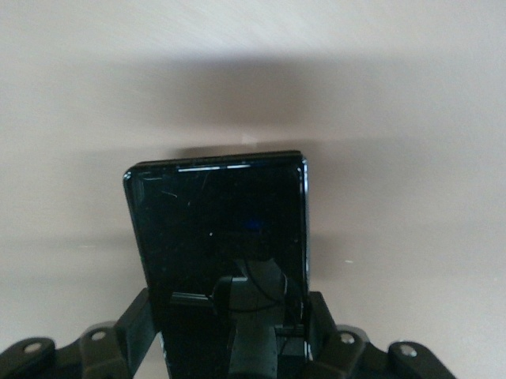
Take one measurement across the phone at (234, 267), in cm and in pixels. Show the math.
Actual span ~ 7.1 cm
Edge pixels: (144, 273), (309, 263)
Span in pixels = sqrt((309 - 144)**2 + (273 - 263)**2) = 165 px
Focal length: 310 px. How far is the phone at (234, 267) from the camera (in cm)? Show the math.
Depth = focal length * actual span / span in pixels = 310 * 7.1 / 165 = 13.3 cm
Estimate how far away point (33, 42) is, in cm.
13.9
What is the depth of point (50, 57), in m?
0.14
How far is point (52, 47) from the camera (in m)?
0.14
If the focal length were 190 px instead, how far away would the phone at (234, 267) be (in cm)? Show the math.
Depth = focal length * actual span / span in pixels = 190 * 7.1 / 165 = 8.2 cm
